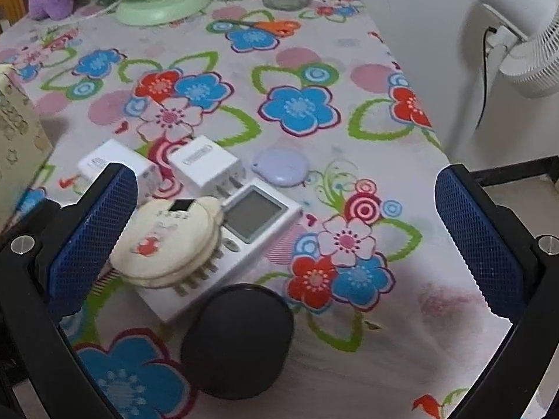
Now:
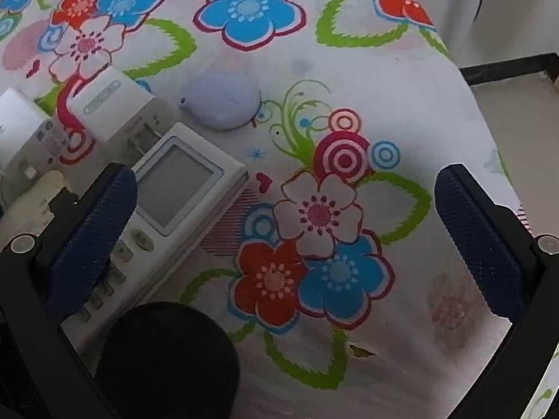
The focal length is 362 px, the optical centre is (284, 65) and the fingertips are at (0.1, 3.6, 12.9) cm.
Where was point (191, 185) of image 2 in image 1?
[265, 215]
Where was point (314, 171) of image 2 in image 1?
[344, 215]
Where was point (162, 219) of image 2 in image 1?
[245, 233]
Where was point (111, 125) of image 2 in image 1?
[205, 175]
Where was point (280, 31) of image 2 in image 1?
[322, 126]
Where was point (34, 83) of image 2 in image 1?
[125, 138]
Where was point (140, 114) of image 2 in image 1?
[227, 170]
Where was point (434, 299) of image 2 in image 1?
[422, 297]
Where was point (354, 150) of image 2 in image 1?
[371, 204]
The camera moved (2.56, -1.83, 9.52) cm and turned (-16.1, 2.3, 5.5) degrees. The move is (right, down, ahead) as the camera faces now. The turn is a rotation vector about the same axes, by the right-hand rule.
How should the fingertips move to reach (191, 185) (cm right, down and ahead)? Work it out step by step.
In image 1: (265, 215)
Lens distortion: too large to triangulate
Depth by eye ~ 14.8 cm
Right of the camera ~ -4.1 cm
Down from the camera ~ 5.2 cm
From the fingertips = (right, down, depth) - fingertips = (-4.1, 5.2, 14.8) - (0.1, 3.6, 12.9) = (-4.2, 1.6, 1.9) cm
Between the fingers? no
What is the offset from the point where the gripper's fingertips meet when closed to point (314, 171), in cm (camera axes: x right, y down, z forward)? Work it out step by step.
In image 1: (344, 215)
Lens distortion: too large to triangulate
Depth by eye ~ 16.9 cm
Right of the camera ~ 1.4 cm
Down from the camera ~ 5.2 cm
From the fingertips = (right, down, depth) - fingertips = (1.4, 5.2, 16.9) - (0.1, 3.6, 12.9) = (1.3, 1.6, 4.0) cm
Between the fingers? no
